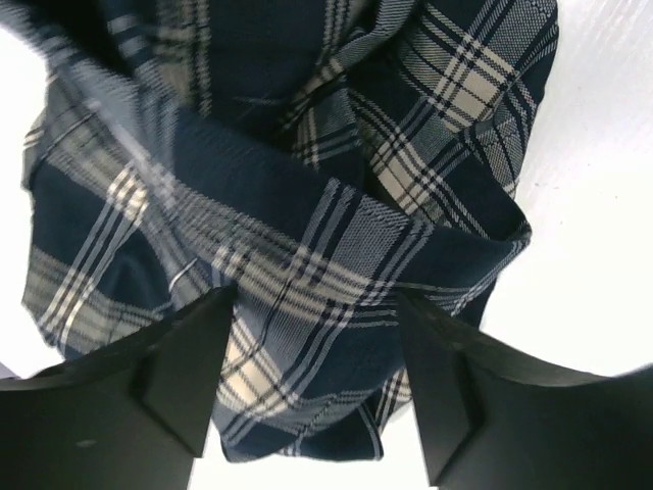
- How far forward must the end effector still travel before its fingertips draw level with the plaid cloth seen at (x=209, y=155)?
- 17 millimetres
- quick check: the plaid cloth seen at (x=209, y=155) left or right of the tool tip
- Left
